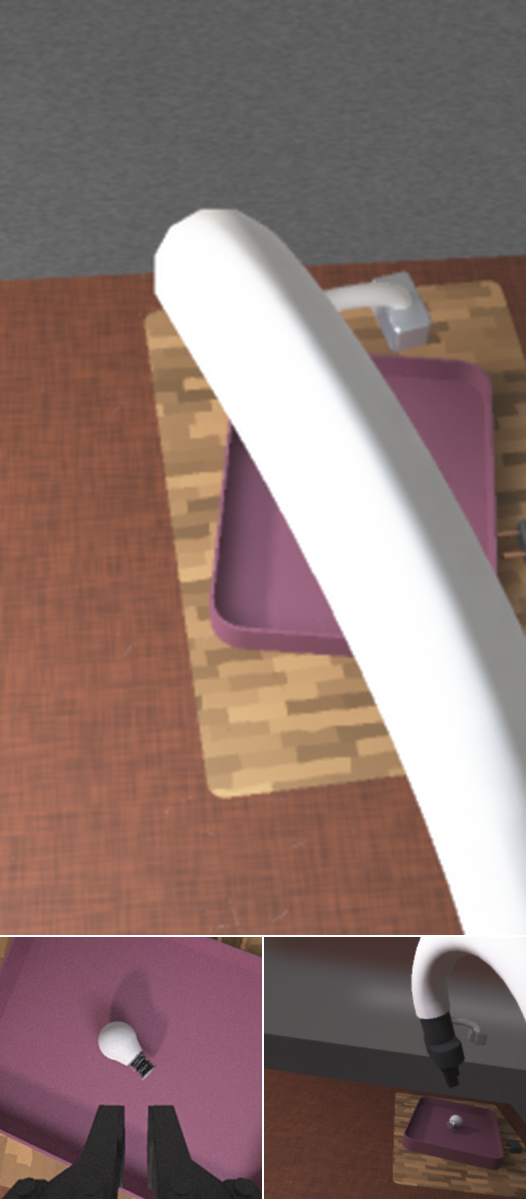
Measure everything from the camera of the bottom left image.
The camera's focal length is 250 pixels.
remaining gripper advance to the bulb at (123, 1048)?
Around 9.6 cm to go.
